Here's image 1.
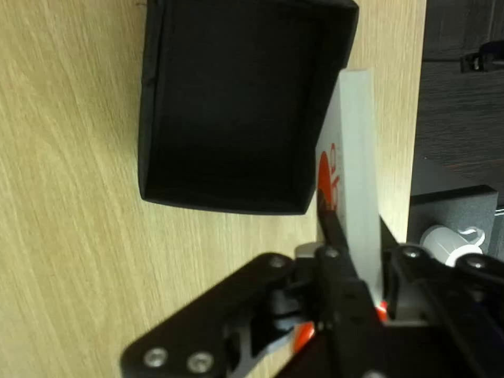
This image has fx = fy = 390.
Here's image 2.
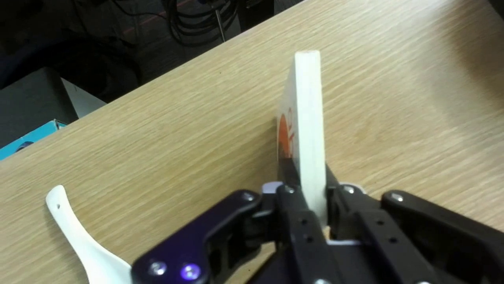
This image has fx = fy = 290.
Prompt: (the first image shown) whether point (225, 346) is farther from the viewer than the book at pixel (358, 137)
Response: no

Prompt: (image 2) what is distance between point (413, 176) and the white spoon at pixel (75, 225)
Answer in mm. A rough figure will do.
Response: 275

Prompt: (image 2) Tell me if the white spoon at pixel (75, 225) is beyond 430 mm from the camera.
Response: no

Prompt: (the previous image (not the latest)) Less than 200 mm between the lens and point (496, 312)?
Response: yes

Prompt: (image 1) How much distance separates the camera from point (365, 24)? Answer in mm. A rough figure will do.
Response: 331

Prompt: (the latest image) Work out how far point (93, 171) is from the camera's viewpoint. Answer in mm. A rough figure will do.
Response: 248

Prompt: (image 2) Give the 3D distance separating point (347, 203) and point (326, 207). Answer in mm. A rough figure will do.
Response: 23

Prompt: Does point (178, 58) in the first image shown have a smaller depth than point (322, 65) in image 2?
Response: no

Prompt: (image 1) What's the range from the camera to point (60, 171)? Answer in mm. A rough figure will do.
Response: 338

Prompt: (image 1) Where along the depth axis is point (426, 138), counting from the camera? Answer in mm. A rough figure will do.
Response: 1307

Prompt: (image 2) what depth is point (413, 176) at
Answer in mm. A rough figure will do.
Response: 232

